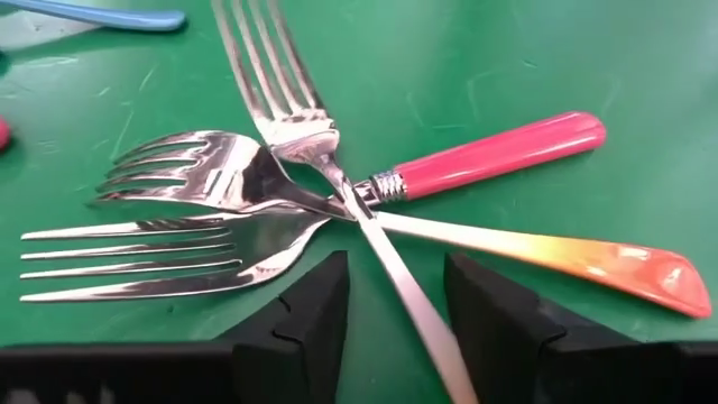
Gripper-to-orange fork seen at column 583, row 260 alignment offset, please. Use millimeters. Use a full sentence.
Before approaching the orange fork seen at column 583, row 260, the arm must first move 51 millimeters right and 7 millimeters up.

